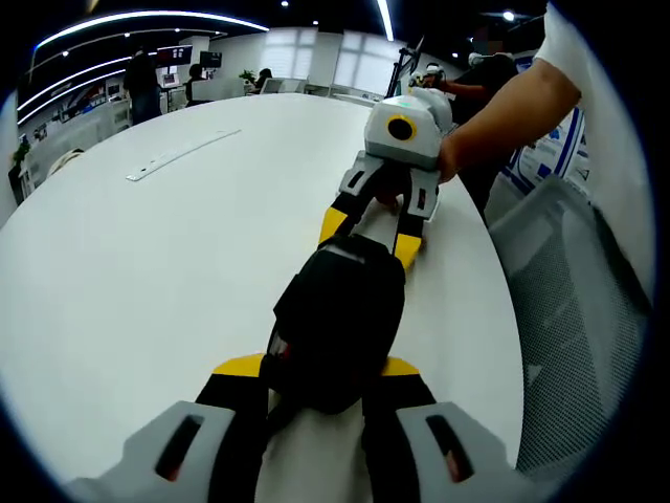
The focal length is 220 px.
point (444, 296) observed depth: 0.194 m
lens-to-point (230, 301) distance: 0.150 m
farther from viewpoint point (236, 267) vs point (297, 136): Point (297, 136)
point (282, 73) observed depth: 4.253 m
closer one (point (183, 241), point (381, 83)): Point (183, 241)
